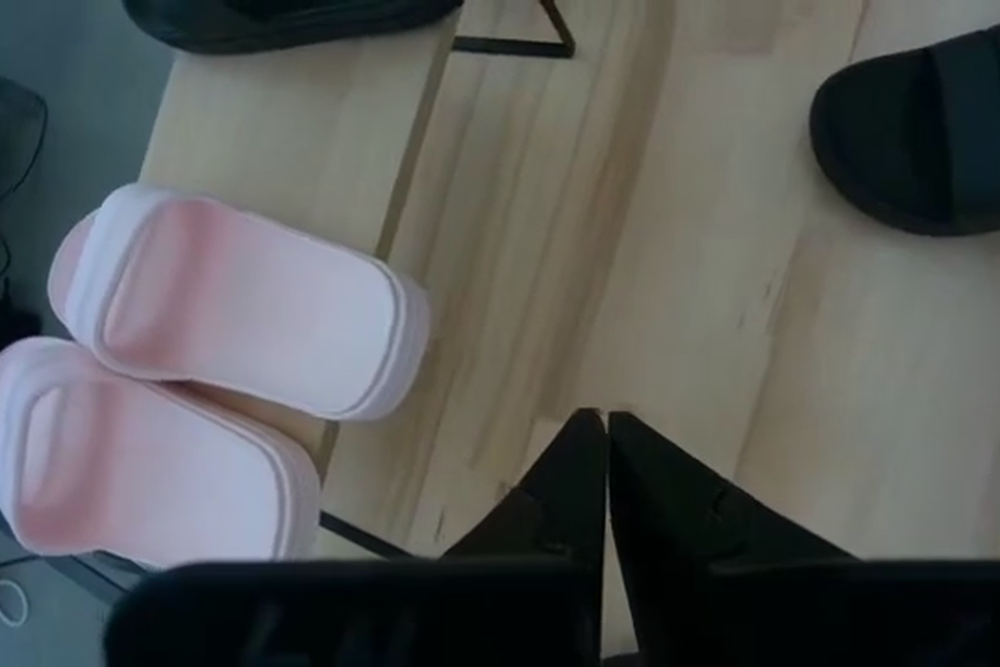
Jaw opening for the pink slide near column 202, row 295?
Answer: approximately 3.3 inches
